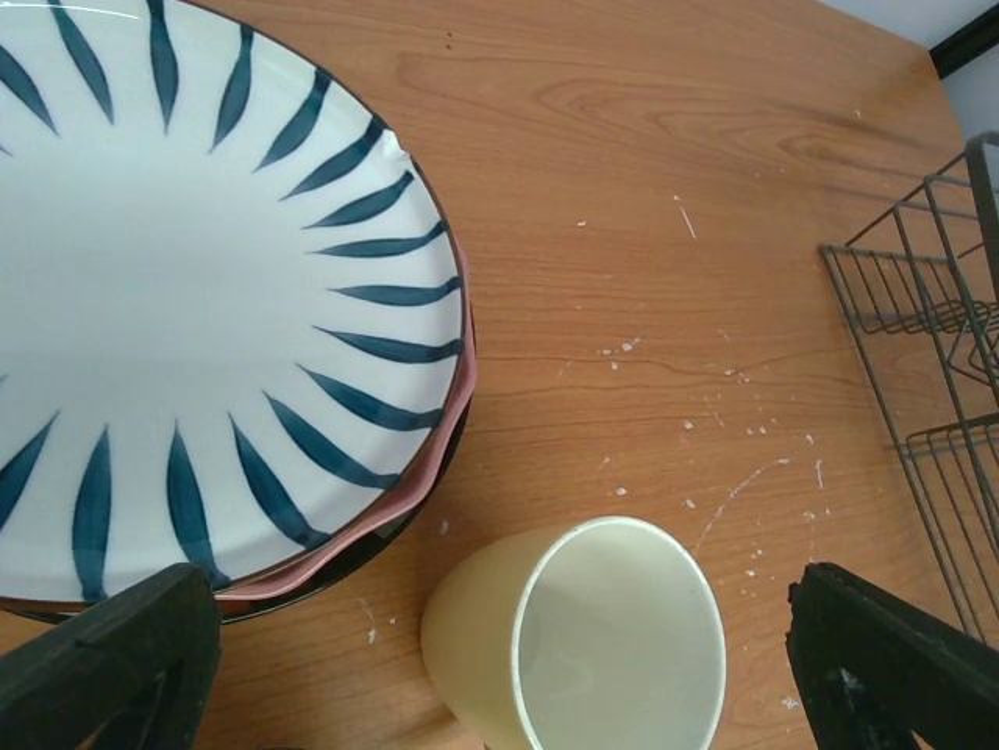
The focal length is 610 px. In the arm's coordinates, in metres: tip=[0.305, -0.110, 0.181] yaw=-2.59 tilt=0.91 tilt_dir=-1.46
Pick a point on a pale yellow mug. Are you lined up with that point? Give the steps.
Pale yellow mug: at (573, 636)
Spot straight below the gripper: (307, 604)
Offset right in the picture ≈ 0.111 m
Offset up in the picture ≈ -0.012 m
Picture right, in the arm's axes = (cos(yaw), sin(yaw)) = (cos(-2.59), sin(-2.59)) = (-0.852, -0.524)
Picture up, in the arm's axes = (-sin(yaw), cos(yaw)) = (0.524, -0.852)
Move = offset right × picture right + offset up × picture up = 0.111 × (-0.852, -0.524) + (-0.012) × (0.524, -0.852) = (-0.101, -0.048) m
New position = tip + move = (0.305, -0.110) + (-0.101, -0.048) = (0.204, -0.158) m
Distance to move = √((-0.101)² + (-0.048)²) = 0.112 m
Lined up (within 0.02 m)? 0.112 ≥ 0.02, so no
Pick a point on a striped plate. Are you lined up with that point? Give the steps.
Striped plate: at (230, 280)
Spot straight below the gripper: (307, 604)
Offset right in the picture ≈ -0.044 m
Offset up in the picture ≈ 0.101 m
Picture right, in the arm's axes = (cos(yaw), sin(yaw)) = (cos(-2.59), sin(-2.59)) = (-0.852, -0.524)
Picture up, in the arm's axes = (-sin(yaw), cos(yaw)) = (0.524, -0.852)
Move = offset right × picture right + offset up × picture up = -0.044 × (-0.852, -0.524) + 0.101 × (0.524, -0.852) = (0.090, -0.063) m
New position = tip + move = (0.305, -0.110) + (0.090, -0.063) = (0.395, -0.173) m
Distance to move = √(0.090² + (-0.063)²) = 0.110 m
Lined up (within 0.02 m)? 0.110 ≥ 0.02, so no
